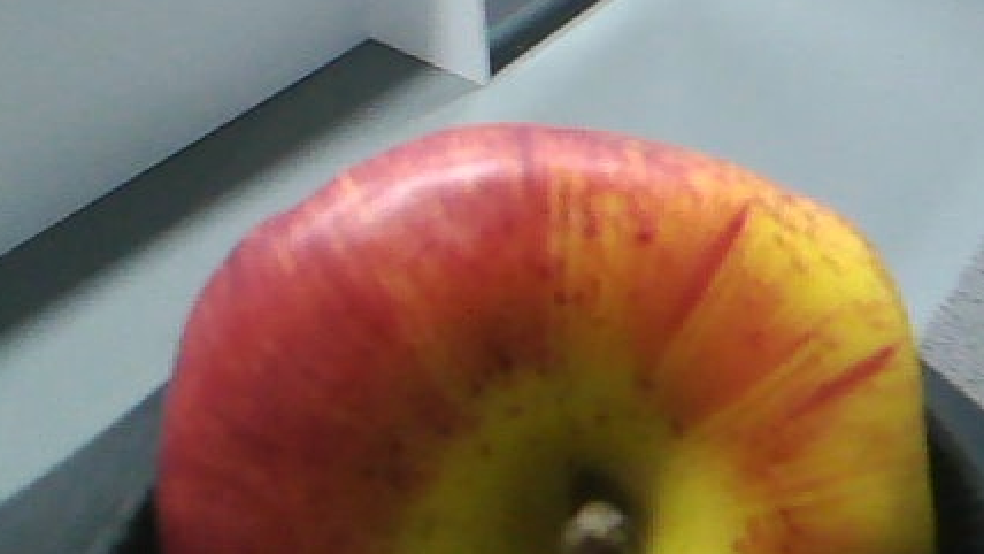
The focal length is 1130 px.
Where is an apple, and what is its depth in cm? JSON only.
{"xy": [543, 417], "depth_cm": 8.9}
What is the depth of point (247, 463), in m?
0.09
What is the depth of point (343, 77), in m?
2.29
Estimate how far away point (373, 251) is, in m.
0.09
